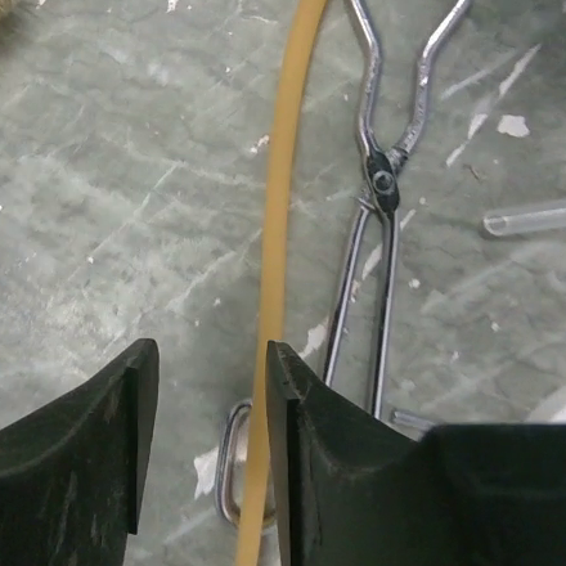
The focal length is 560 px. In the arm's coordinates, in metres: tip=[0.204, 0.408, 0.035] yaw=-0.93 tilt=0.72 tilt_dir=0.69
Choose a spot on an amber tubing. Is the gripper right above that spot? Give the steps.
Amber tubing: at (269, 308)
Spot straight below the gripper: (218, 332)
Offset right in the picture ≈ 0.016 m
Offset up in the picture ≈ 0.008 m
Picture right, in the arm's axes = (cos(yaw), sin(yaw)) = (cos(-0.93), sin(-0.93)) = (0.598, -0.802)
Picture up, in the arm's axes = (-sin(yaw), cos(yaw)) = (0.802, 0.598)
Move = offset right × picture right + offset up × picture up = 0.016 × (0.598, -0.802) + 0.008 × (0.802, 0.598) = (0.016, -0.008) m
New position = tip + move = (0.204, 0.408) + (0.016, -0.008) = (0.220, 0.400) m
Length of the move = √(0.016² + (-0.008)²) = 0.018 m
Lined up (within 0.02 m)? 0.018 < 0.02, so yes
